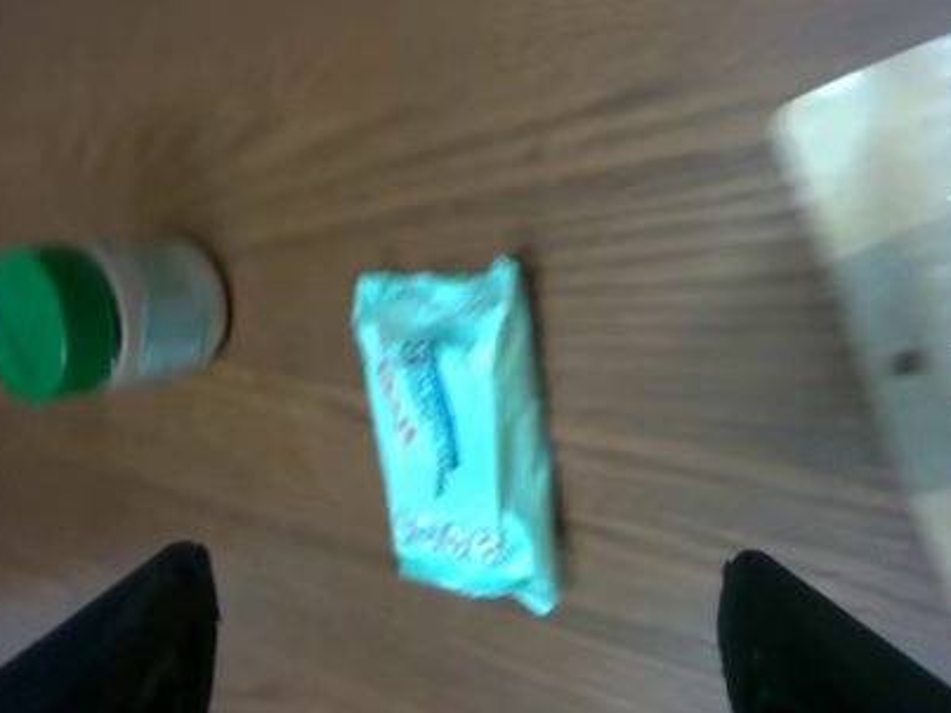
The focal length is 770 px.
- range to the green-lidded jar at [102, 317] from gripper tips (meters): 0.270
- the wipes packet at [442, 324] separation from fingertips (meters): 0.185
